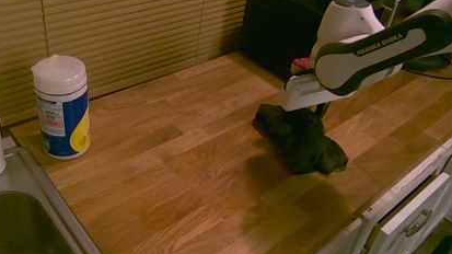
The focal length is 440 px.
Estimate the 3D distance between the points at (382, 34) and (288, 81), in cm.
25.3
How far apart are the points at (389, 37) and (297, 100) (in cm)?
29.0
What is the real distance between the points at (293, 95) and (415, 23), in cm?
31.9
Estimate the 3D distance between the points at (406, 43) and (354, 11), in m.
0.173
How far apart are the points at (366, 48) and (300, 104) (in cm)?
26.5
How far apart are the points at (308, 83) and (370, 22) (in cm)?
17.8
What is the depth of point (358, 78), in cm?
73.3
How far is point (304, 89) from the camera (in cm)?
92.3
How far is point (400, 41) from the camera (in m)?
0.662
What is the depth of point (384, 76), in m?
0.791
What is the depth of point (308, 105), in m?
0.964
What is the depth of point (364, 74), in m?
0.722
